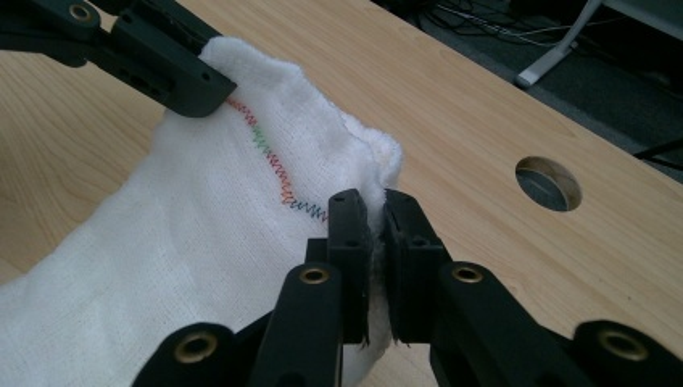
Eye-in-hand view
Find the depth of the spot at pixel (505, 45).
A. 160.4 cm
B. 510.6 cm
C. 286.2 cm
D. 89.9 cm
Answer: A. 160.4 cm
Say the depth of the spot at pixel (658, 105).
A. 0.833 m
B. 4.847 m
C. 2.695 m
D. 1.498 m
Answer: D. 1.498 m
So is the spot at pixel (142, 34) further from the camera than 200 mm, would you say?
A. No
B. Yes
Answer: A. No
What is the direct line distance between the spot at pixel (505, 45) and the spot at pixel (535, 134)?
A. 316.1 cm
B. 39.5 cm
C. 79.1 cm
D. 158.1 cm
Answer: D. 158.1 cm
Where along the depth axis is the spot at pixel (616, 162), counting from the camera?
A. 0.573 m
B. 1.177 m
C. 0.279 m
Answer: C. 0.279 m
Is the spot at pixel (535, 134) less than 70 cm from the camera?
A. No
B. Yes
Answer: B. Yes
